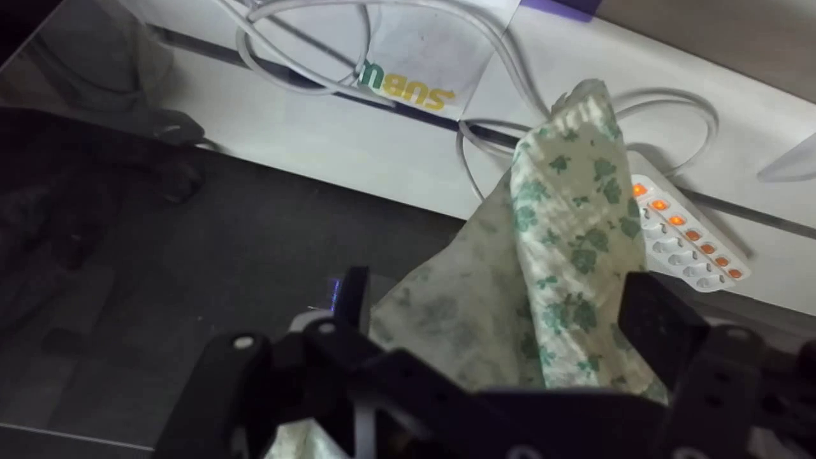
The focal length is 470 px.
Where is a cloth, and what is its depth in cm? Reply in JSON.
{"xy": [500, 311], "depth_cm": 21.6}
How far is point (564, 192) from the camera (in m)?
0.22
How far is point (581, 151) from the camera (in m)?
0.23
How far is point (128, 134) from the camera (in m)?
0.62
